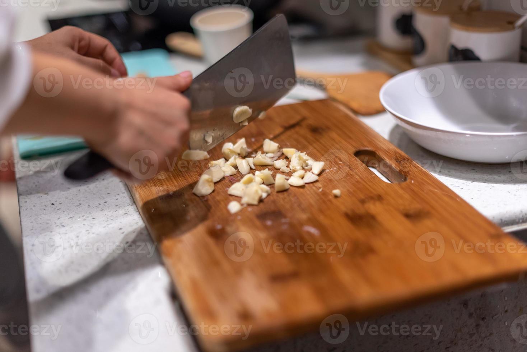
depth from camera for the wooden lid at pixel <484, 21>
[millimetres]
895 mm
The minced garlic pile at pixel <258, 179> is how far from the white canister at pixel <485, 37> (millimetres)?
363 mm
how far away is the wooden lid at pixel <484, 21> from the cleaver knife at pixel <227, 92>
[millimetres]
371 mm
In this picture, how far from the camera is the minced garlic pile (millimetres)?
750 mm
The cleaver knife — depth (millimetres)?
766 mm
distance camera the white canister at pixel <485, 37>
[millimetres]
875 mm
